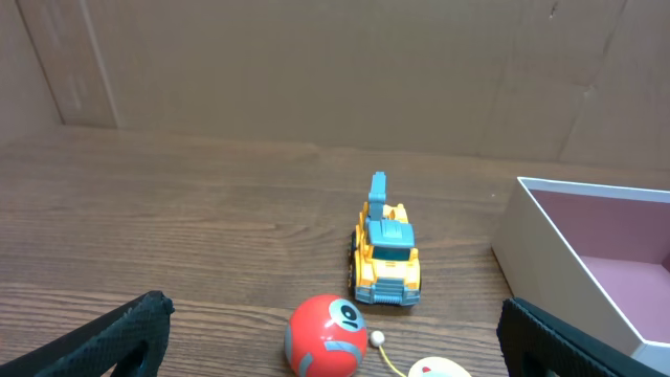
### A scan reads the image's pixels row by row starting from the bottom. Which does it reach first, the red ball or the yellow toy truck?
the red ball

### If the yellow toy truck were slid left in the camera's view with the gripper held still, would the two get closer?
yes

